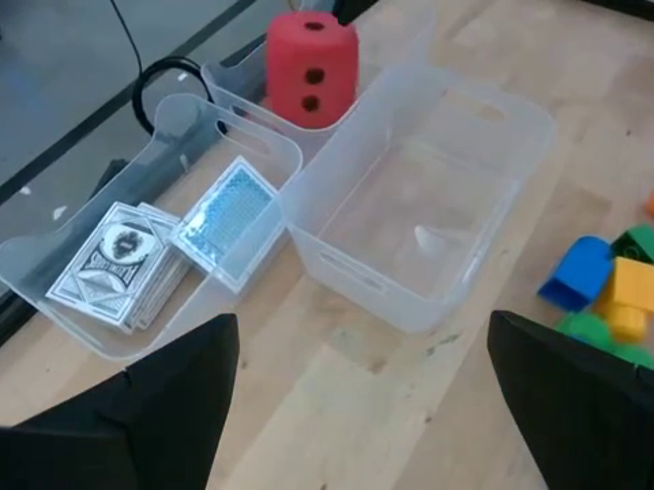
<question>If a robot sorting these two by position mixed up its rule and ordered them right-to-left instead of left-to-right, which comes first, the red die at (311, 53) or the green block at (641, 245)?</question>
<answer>the green block</answer>
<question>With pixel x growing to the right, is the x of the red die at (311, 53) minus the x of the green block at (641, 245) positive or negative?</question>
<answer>negative</answer>
